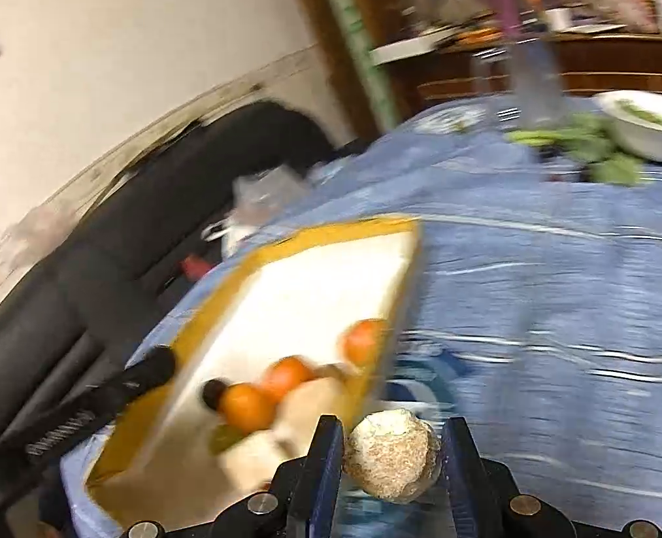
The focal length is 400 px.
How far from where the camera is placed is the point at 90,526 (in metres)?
0.23

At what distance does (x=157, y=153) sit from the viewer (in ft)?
3.96

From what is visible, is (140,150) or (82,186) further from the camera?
(140,150)

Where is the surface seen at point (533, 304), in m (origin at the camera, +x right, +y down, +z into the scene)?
(0.137, 0.022, 0.246)

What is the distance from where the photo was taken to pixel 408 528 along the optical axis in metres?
0.16

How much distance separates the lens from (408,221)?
32.6cm

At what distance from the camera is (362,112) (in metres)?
1.63

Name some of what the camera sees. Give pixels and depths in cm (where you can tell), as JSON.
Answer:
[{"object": "rough tan round fruit", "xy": [393, 457], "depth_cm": 11.0}, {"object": "blue checked cloth", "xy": [656, 395], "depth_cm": 15.5}, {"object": "white bowl", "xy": [656, 127], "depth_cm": 29.0}, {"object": "oranges", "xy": [248, 405], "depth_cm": 24.6}, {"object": "glass jug", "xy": [535, 88]}]

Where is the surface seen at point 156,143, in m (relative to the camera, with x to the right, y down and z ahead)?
(-0.611, -0.445, 1.255)

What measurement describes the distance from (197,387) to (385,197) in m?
0.29

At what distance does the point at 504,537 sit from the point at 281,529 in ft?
0.15

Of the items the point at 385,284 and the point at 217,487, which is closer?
the point at 217,487

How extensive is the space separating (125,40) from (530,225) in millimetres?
1428

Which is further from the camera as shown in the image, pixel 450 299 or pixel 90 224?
pixel 90 224

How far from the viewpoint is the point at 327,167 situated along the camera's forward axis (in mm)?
1185

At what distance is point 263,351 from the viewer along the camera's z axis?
1.074 ft

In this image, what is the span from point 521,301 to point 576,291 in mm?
40

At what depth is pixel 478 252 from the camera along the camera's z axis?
318 millimetres
